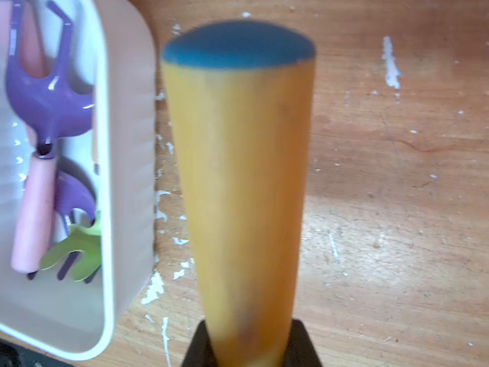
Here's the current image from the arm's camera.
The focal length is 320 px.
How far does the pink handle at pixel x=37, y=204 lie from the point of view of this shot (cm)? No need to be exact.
~26 cm
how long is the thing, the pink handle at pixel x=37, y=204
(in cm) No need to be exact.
~10 cm
